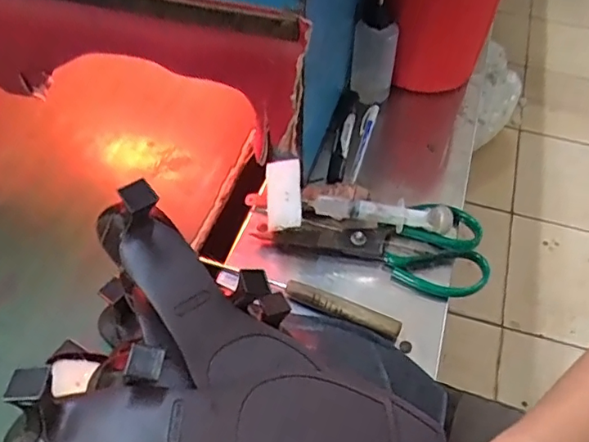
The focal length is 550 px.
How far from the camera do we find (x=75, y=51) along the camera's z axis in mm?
503

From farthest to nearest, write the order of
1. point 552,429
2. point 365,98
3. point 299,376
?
point 365,98 → point 299,376 → point 552,429

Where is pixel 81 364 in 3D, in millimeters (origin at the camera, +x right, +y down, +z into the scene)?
(-146, 99, 390)

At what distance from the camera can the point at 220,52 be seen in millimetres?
446

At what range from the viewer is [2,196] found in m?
0.57

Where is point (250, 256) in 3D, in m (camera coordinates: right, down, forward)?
(-0.039, 0.032, 0.506)

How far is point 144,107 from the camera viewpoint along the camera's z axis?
0.93 meters

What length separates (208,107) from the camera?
0.86 m

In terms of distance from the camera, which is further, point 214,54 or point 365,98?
point 365,98

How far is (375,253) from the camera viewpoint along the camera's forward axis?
497mm

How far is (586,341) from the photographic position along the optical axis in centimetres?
136.9

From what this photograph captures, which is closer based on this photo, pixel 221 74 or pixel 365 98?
pixel 221 74

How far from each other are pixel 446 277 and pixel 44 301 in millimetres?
358

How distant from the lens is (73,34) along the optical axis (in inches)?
19.15

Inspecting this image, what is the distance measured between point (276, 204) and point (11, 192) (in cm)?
28.9

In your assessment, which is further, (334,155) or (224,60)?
(334,155)

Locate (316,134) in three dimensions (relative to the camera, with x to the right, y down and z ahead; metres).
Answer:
(0.024, -0.091, 0.580)

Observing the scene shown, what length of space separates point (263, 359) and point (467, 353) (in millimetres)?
1065

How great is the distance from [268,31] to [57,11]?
191mm

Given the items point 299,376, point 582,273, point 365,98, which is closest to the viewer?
point 299,376

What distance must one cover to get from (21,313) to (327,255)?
0.27m

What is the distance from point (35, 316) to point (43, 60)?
23.1cm

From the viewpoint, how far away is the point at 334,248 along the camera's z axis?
0.50 meters
